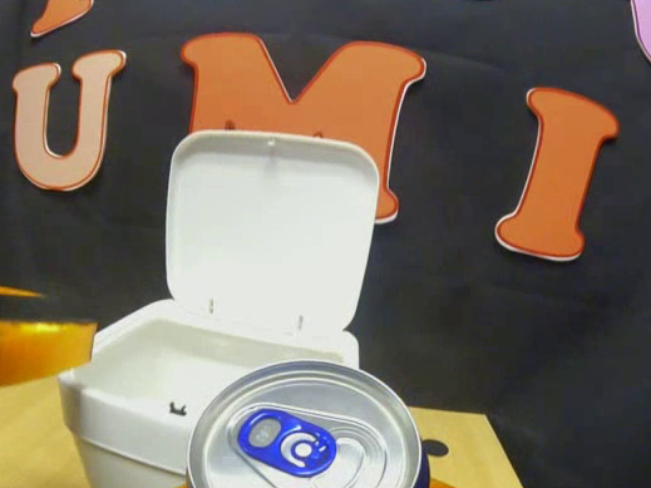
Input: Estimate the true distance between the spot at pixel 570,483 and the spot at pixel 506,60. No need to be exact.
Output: 87 cm
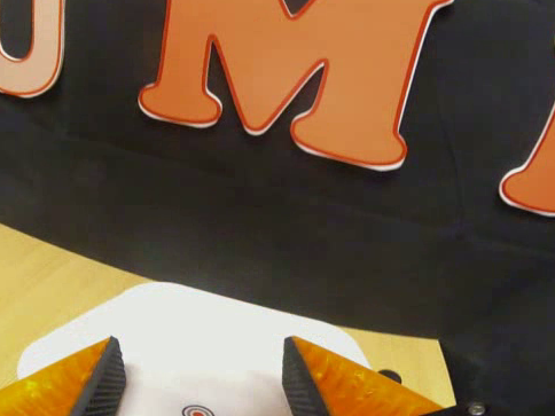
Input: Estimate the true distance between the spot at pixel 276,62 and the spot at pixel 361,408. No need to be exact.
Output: 38 cm
